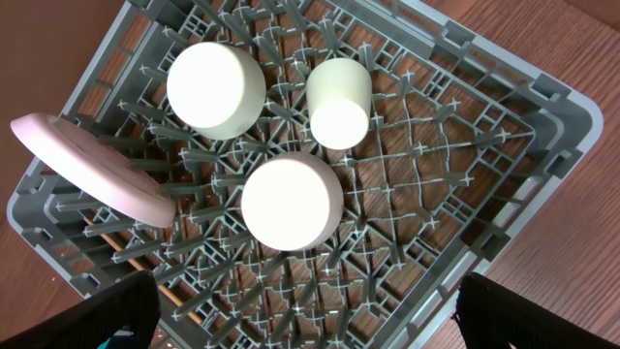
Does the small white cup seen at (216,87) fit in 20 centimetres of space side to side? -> Yes
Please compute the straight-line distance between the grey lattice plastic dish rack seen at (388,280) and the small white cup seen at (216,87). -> Approximately 31.2 centimetres
